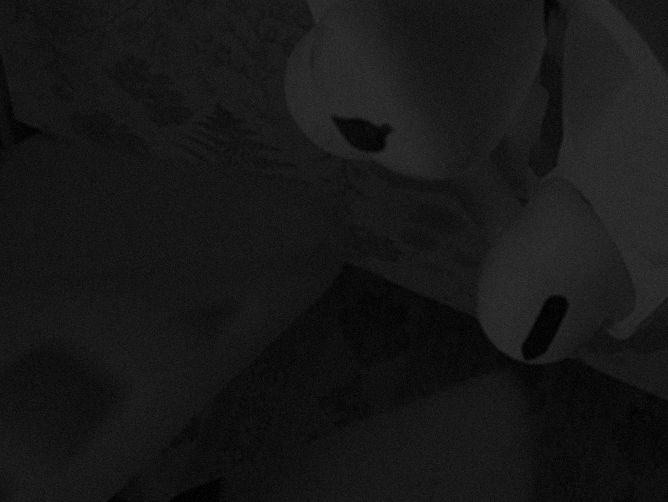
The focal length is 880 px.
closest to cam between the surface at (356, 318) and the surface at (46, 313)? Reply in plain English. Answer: The surface at (46, 313) is closer.
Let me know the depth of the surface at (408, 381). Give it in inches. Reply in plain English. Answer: Somewhere near 30.3 in.
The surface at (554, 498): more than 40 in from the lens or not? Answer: no
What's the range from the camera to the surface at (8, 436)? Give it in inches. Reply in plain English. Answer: About 3.2 in.
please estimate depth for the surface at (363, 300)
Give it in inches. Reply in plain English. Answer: I'd say 30.8 in.
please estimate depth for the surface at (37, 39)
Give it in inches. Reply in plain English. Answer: Estimated at 23.1 in.
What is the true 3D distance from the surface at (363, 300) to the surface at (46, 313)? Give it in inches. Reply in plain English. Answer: Around 27.8 in, point to point.
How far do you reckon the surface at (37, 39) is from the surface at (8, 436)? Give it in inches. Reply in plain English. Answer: I'd say 21.6 in.
